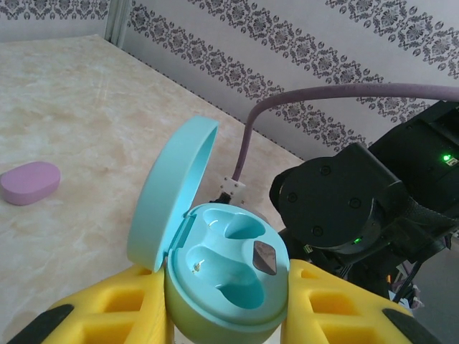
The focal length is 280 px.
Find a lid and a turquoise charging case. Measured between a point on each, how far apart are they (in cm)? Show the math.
Lid: at (173, 182), depth ~ 7.1 cm
Turquoise charging case: at (226, 282), depth ~ 8.6 cm
Gap in the image plane ~ 3.4 cm
Depth gap = 8.6 - 7.1 = 1.5 cm
Total distance = sqrt(gap in the image plane**2 + depth gap**2) = sqrt(3.4**2 + 1.5**2) = 3.7 cm
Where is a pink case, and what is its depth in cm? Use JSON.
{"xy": [31, 182], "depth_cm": 30.8}
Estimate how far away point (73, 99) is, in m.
0.487
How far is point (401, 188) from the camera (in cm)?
16.5
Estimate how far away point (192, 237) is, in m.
0.090
